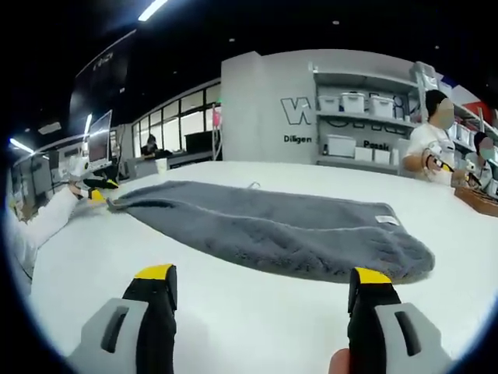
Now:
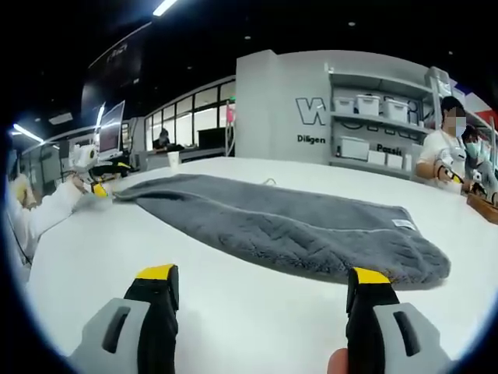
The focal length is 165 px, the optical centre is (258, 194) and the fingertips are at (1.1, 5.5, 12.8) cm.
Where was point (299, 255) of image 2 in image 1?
[279, 255]
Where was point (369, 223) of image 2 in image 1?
[350, 221]
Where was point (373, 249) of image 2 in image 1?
[353, 247]
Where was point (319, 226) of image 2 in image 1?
[300, 226]
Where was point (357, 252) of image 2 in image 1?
[336, 250]
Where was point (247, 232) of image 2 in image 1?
[231, 236]
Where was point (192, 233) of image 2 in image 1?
[182, 239]
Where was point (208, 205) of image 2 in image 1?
[196, 211]
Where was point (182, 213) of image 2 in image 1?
[172, 220]
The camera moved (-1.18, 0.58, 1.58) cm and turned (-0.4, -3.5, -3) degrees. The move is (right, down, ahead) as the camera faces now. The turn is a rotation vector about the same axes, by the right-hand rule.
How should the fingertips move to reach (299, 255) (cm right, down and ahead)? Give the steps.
Match in image 1: (279, 255)
Lens distortion: too large to triangulate
Depth by eye ≈ 17.0 cm
Right of the camera ≈ 4.5 cm
Down from the camera ≈ 6.7 cm
Offset = (right, down, depth) − fingertips = (4.5, 6.7, 17.0) − (1.1, 5.5, 12.8) = (3.4, 1.2, 4.2) cm
Between the fingers? no
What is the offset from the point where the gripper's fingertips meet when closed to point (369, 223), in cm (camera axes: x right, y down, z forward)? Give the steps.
Match in image 1: (350, 221)
Lens distortion: too large to triangulate
Depth by eye ≈ 23.2 cm
Right of the camera ≈ 18.8 cm
Down from the camera ≈ 4.9 cm
Offset = (right, down, depth) − fingertips = (18.8, 4.9, 23.2) − (1.1, 5.5, 12.8) = (17.7, -0.6, 10.4) cm
Between the fingers? no
